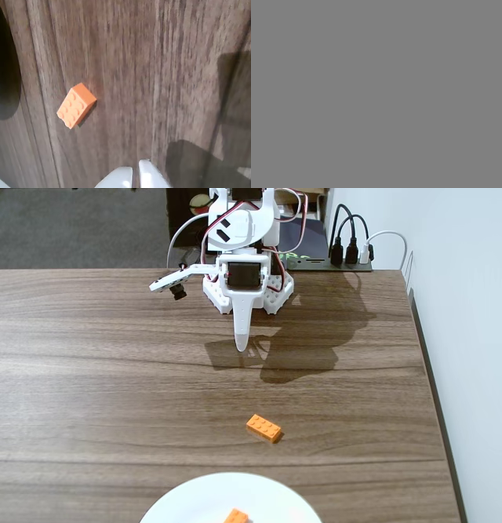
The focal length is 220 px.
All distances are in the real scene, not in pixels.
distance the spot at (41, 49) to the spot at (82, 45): 0.045 m
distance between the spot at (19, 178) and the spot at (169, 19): 0.303 m
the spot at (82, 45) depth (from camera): 0.148 m
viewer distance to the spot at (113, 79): 0.145 m
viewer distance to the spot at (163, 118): 0.135 m
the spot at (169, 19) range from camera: 0.110 m
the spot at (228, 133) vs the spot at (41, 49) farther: the spot at (41, 49)
